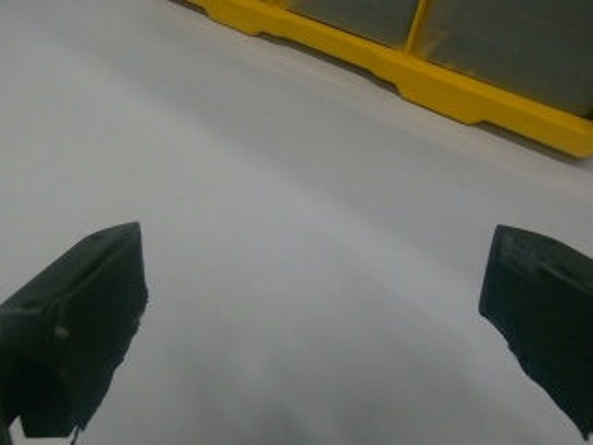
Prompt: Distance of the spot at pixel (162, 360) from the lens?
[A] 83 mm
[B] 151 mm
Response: [B]

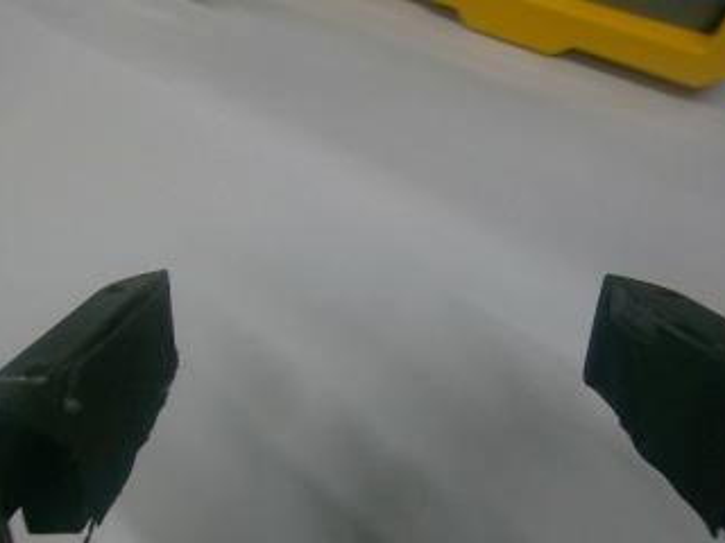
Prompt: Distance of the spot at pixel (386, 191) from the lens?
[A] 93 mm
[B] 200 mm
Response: [B]

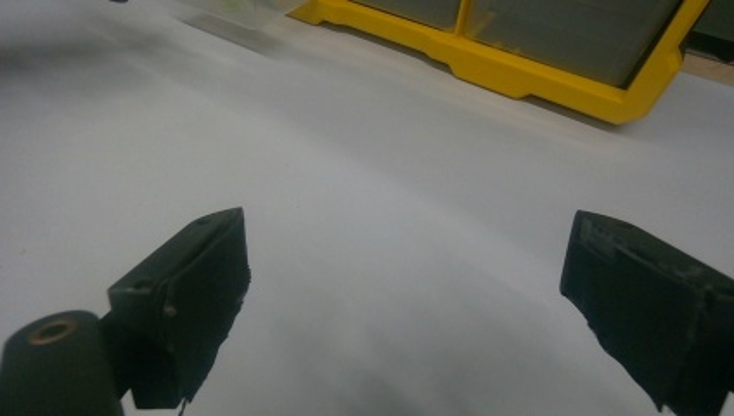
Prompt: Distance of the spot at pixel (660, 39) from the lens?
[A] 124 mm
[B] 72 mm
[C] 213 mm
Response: [C]

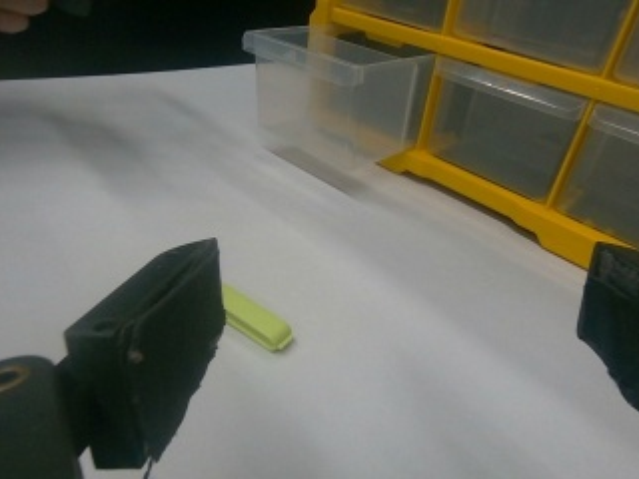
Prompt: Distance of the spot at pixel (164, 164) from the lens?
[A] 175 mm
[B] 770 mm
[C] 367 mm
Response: [C]

